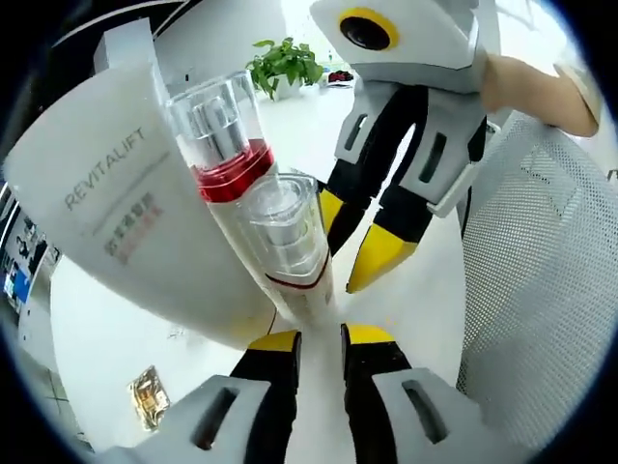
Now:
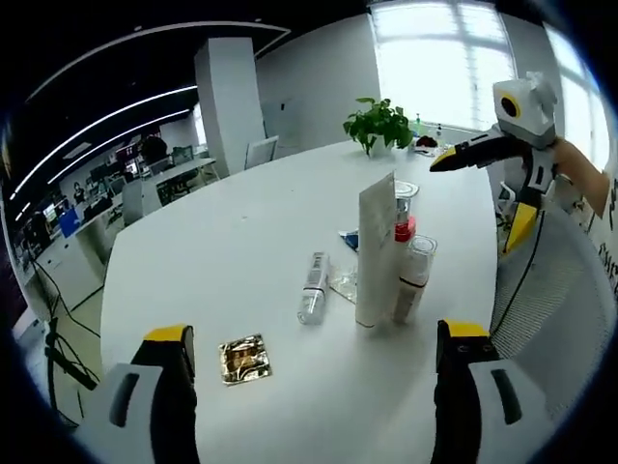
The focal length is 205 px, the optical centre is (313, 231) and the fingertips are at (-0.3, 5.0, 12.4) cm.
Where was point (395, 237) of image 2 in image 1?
[204, 193]
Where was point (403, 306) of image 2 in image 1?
[299, 311]
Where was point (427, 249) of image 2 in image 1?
[287, 211]
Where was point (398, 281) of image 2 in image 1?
[266, 278]
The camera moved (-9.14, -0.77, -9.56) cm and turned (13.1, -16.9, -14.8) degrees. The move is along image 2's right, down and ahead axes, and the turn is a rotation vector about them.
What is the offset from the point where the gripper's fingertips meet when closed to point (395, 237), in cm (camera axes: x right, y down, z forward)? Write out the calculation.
Match in image 1: (204, 193)
Lens distortion: large, but it has little effect on this depth
Corrected for the turn = (204, 193) rotated by (-13.1, 16.9, 14.8) degrees = (280, 225)
Disparity in x = 280 - 395 = -115 px
Pixels from centre = 280 - 313 = -33 px
Depth = (focal length * move right - pixels from centre * move ahead) / disparity = (205 * (-9.14) - (-33) * (-9.56)) / (-115) = (-1873.7 - 315.48) / (-115) = -2189.18 / (-115) = 19.0 cm
Right of the camera ~ 8.0 cm
Down from the camera ~ 0.6 cm
Offset = (right, down, depth) - fingertips = (8.0, 0.6, 19.0) - (-0.3, 5.0, 12.4) = (8.3, -4.4, 6.6) cm
Is that point where the fingertips would close? no
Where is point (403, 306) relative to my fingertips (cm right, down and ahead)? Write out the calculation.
Match in image 1: (299, 311)
Lens distortion: too large to triangulate
Estimated depth ~ 20.2 cm
Right of the camera ~ 10.0 cm
Down from the camera ~ 8.4 cm
Offset = (right, down, depth) - fingertips = (10.0, 8.4, 20.2) - (-0.3, 5.0, 12.4) = (10.3, 3.4, 7.8) cm
Is that point where the fingertips would close? no
